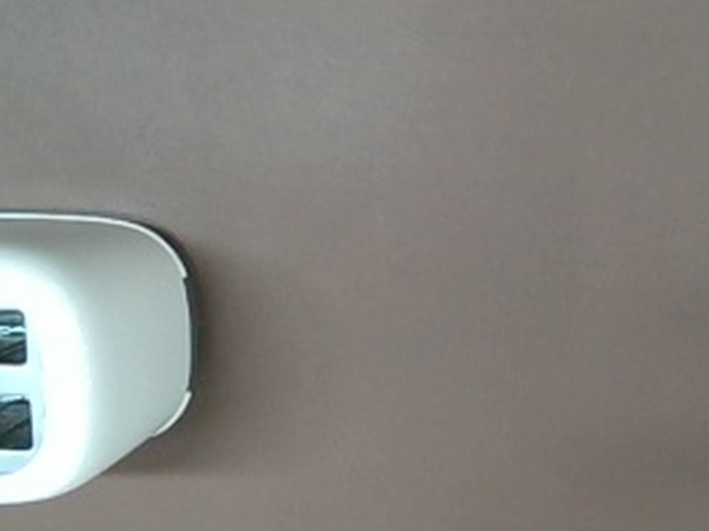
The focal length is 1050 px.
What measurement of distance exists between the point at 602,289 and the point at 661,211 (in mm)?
58

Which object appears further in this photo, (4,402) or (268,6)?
(268,6)

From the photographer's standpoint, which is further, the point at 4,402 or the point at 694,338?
the point at 694,338

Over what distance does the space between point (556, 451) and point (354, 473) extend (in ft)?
0.419

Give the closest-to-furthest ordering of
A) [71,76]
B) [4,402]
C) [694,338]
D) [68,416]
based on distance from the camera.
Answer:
[68,416] → [4,402] → [694,338] → [71,76]

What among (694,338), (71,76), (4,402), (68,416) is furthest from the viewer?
(71,76)

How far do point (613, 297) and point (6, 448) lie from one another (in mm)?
346

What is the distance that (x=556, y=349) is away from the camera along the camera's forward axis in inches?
24.67

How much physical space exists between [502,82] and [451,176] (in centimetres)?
6.2

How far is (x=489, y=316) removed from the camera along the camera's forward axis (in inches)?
24.85

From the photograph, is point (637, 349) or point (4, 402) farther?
point (637, 349)

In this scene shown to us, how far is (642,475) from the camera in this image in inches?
24.64

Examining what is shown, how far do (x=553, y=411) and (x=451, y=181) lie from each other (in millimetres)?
153

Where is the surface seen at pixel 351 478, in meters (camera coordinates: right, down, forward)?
(-0.001, 0.135, 0.655)

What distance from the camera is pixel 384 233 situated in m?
0.636

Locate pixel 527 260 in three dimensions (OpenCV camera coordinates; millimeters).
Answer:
(104, -3, 624)

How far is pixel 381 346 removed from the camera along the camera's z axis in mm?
643

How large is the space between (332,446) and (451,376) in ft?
0.287

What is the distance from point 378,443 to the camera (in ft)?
2.131

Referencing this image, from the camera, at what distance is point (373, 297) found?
641 millimetres

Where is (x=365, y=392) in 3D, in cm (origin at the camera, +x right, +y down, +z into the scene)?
(0.8, 7.9, 64.8)

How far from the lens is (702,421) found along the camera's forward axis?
2.025 feet

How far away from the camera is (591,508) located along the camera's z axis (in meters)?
0.633
